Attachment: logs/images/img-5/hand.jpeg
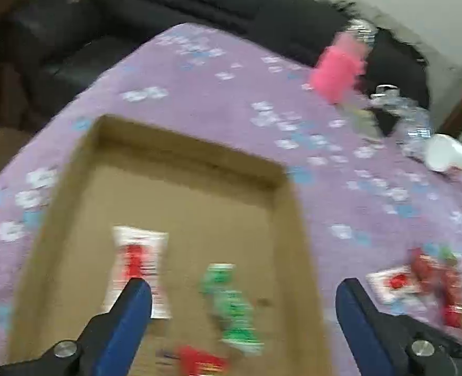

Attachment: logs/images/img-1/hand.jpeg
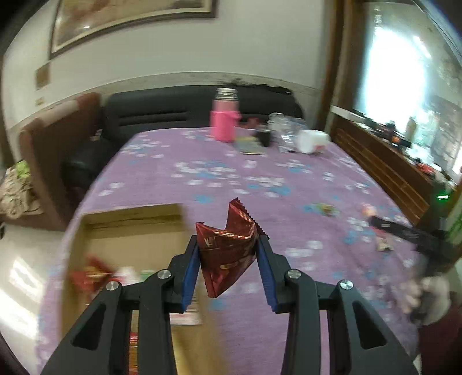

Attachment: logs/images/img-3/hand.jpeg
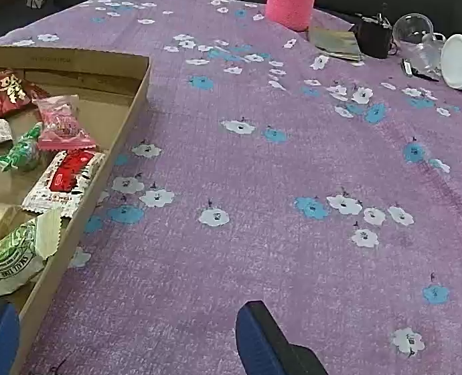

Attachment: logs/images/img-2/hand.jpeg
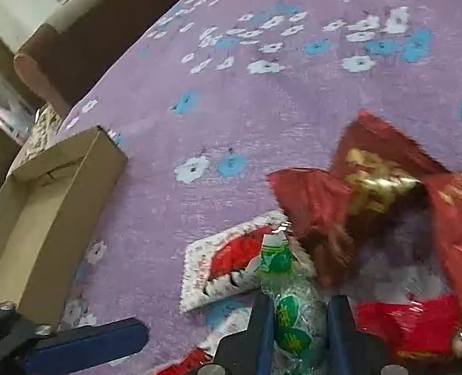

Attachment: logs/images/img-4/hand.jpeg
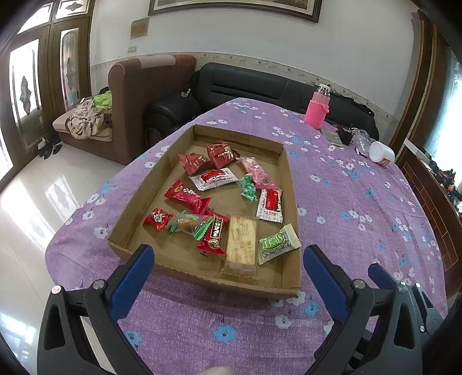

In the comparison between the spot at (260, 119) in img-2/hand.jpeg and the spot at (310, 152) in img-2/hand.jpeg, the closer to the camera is the spot at (310, 152) in img-2/hand.jpeg.
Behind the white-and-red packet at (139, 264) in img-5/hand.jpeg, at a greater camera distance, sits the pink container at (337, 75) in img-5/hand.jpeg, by 37.7 cm.
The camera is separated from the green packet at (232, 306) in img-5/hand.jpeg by 21.8 cm.
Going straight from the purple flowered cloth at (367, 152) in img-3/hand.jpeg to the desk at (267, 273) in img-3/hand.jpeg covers 18.2 cm.
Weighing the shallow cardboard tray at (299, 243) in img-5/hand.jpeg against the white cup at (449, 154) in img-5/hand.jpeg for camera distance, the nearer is the shallow cardboard tray.
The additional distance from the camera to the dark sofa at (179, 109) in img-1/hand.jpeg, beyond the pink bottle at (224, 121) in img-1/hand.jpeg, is 76.2 cm.
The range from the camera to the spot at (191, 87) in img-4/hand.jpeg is 146.1 cm.
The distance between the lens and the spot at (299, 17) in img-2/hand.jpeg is 29.7 cm.
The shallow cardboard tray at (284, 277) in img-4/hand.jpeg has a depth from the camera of 18.5 cm.
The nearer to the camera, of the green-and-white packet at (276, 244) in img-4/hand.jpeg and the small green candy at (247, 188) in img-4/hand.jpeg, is the green-and-white packet.
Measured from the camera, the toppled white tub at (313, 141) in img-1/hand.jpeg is 53.9 cm away.
